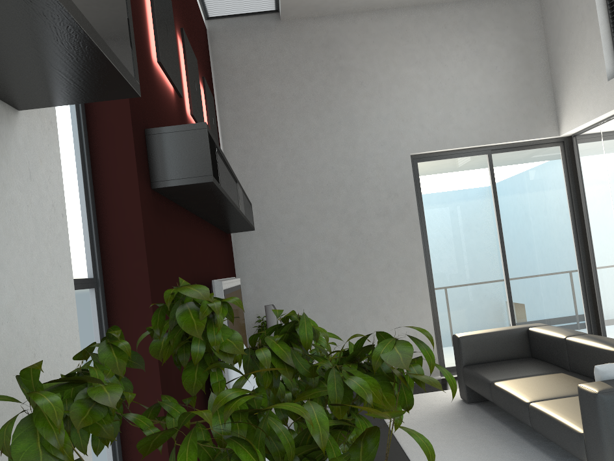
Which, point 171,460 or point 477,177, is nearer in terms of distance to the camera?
point 171,460

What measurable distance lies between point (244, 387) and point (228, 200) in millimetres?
1225

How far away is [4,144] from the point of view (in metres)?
1.34

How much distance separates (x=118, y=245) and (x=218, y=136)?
439 cm

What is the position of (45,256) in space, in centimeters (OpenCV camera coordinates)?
(-68, 7, 149)

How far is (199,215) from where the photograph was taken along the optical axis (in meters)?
4.26

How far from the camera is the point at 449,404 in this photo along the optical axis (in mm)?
5591

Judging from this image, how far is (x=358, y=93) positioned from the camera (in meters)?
6.99

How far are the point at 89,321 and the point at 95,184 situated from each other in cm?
62

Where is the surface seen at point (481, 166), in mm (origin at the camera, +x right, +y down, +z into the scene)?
(2144, -781, 7082)

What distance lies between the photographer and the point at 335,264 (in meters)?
6.84

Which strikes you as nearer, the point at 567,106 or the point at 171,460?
the point at 171,460

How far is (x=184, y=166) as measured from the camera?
285 centimetres

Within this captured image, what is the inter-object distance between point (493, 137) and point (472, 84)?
694 millimetres

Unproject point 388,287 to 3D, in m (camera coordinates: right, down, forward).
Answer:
(0.97, 0.67, 6.84)

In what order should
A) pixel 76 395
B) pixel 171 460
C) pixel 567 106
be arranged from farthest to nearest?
pixel 567 106, pixel 76 395, pixel 171 460

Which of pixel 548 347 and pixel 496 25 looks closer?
pixel 548 347

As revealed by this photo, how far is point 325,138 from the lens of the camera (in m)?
6.94

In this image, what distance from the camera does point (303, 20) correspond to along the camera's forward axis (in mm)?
7030

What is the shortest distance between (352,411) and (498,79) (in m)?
6.78

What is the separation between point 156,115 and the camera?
3.20 m

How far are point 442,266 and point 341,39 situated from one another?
3.01 m

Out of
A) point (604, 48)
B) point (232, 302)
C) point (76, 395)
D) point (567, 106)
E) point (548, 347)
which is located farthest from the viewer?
point (567, 106)
